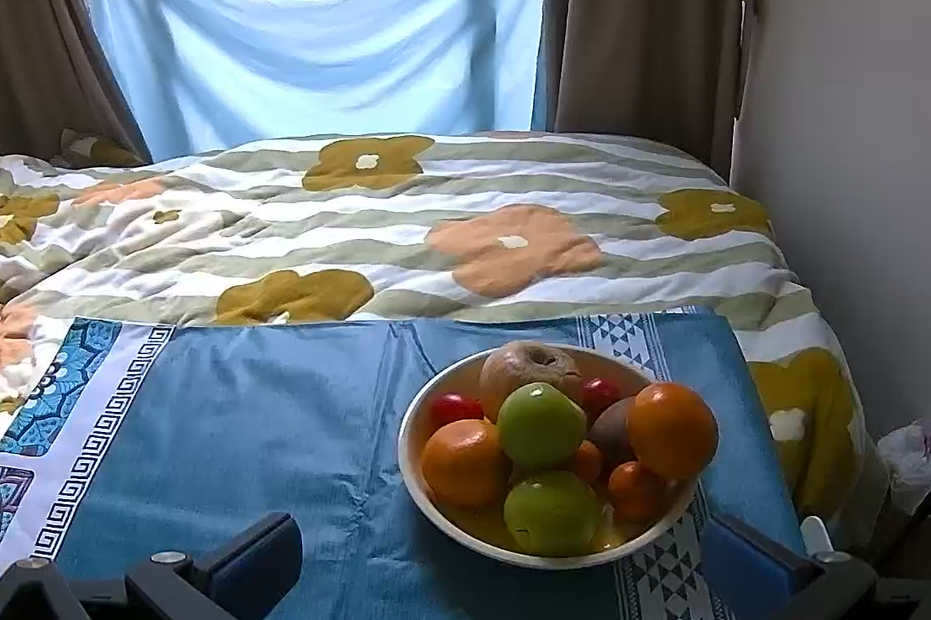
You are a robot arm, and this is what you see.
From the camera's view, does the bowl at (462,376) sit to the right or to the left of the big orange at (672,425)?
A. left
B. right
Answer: A
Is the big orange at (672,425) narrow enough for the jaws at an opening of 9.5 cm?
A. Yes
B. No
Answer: A
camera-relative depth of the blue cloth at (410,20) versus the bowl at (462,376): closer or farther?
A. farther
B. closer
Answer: A
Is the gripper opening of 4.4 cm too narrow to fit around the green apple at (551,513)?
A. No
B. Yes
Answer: B
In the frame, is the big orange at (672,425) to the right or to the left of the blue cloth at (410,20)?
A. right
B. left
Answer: A
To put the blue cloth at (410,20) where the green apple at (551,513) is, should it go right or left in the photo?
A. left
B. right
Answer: B
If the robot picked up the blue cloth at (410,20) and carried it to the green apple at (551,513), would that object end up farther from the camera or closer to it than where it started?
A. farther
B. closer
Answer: B
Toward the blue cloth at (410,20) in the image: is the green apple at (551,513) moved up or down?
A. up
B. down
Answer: A
